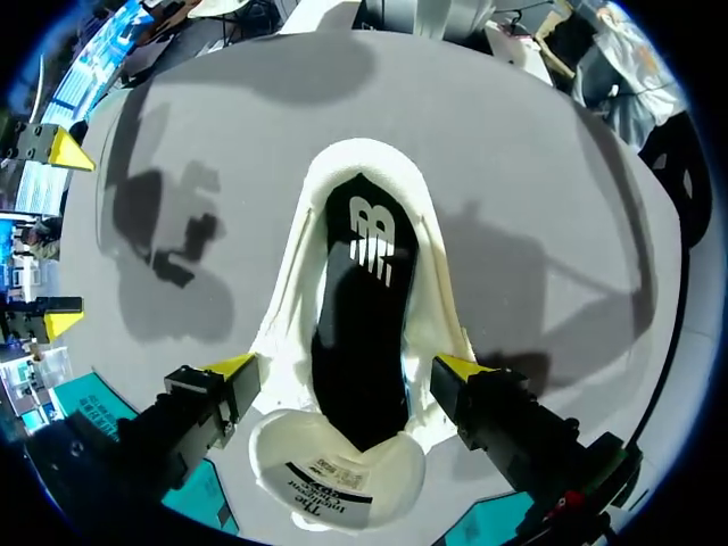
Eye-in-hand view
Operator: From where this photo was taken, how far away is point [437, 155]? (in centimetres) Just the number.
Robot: 19.1
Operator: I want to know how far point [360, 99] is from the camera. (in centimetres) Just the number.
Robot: 19.4
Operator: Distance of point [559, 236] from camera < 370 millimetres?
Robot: Yep.
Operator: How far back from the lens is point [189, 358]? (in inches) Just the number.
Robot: 8.5
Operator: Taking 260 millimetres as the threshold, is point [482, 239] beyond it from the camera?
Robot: Nope.
